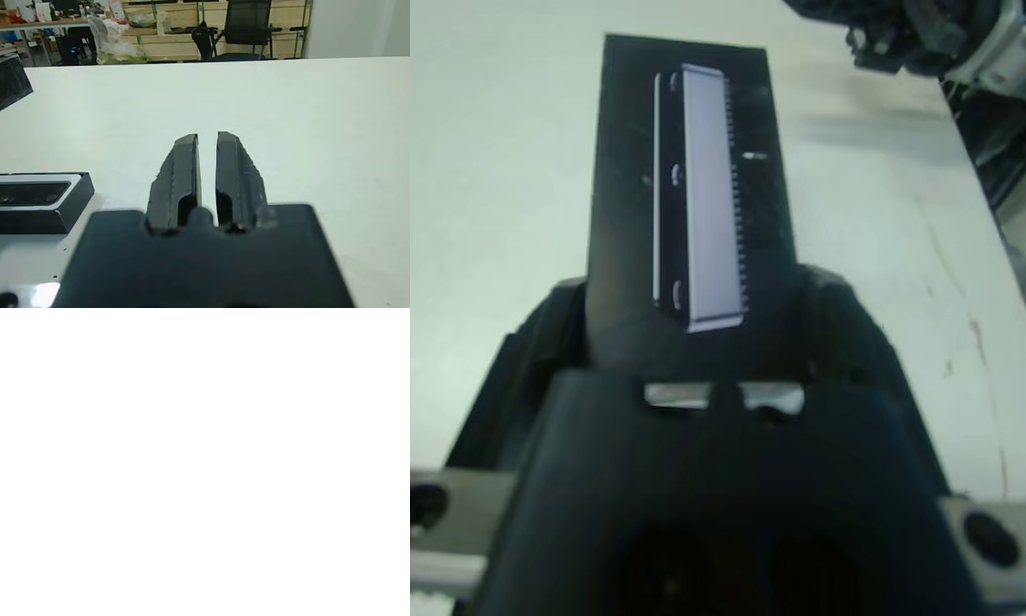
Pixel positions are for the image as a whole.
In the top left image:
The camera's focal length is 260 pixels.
(1) How far does the camera sit from the black office chair at (247, 27)? Tell me briefly.
Solution: I'd say 2300 mm.
(2) the point at (53, 181) or the white table at (372, 127) nearer to camera
Tell me briefly.
Solution: the point at (53, 181)
(3) The point at (0, 211) — depth? Tell me briefly.
Solution: About 179 mm.
(4) What's farther from the viewpoint: the point at (265, 31) or the point at (17, 237)? Tell me briefly.
Solution: The farther one is the point at (265, 31).
(5) Who is nearer to the camera, the point at (123, 35) or the point at (87, 204)? Tell me briefly.
Solution: The point at (87, 204) is nearer.
(6) Based on this photo, what's the distance between the black office chair at (247, 27) and the white table at (372, 127)? Tell me briefly.
Solution: Just about 2287 mm.
